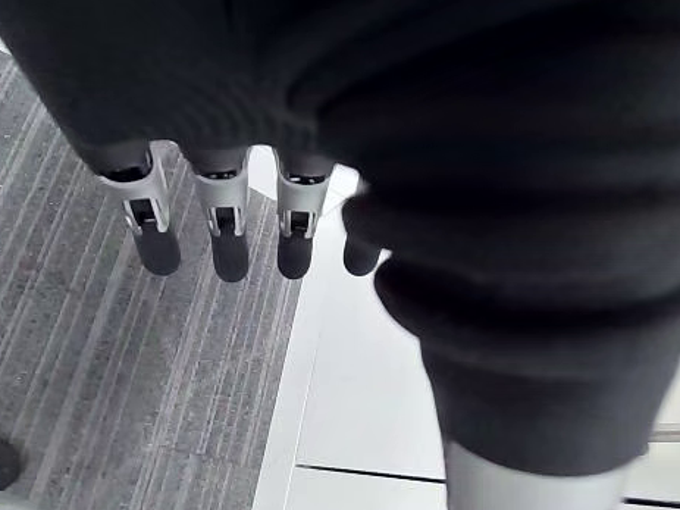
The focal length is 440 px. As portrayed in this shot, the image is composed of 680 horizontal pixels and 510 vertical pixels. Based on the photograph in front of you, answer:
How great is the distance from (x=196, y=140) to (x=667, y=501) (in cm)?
31.6

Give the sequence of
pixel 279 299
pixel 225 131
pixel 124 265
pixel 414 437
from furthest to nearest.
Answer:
pixel 279 299
pixel 124 265
pixel 414 437
pixel 225 131

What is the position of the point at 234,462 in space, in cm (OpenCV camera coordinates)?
(-14.7, 28.5, 58.0)

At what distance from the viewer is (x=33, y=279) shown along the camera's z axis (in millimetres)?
508

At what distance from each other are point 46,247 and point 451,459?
58.7 centimetres

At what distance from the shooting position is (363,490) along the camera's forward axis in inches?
18.54

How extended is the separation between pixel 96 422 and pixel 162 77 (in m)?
0.56

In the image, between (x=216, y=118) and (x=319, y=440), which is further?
(x=319, y=440)

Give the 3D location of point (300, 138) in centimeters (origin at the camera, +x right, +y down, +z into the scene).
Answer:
(-0.7, -2.0, 7.9)

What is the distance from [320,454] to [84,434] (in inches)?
11.53

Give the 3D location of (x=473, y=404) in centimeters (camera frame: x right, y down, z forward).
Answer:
(2.0, 2.2, 6.5)

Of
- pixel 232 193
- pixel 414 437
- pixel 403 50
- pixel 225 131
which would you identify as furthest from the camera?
pixel 414 437

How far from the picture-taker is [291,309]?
27.12 inches

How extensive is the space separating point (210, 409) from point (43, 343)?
21.8 centimetres

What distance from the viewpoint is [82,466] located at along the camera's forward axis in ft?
1.59

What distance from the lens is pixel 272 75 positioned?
0.07 metres

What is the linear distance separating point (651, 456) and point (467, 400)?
0.28 meters

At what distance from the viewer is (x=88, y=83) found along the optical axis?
71 mm

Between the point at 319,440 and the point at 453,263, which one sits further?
the point at 319,440

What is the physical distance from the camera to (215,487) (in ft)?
1.83

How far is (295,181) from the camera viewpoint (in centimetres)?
14.9

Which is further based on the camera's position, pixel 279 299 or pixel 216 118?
pixel 279 299

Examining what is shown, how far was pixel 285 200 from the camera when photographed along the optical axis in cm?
15.7
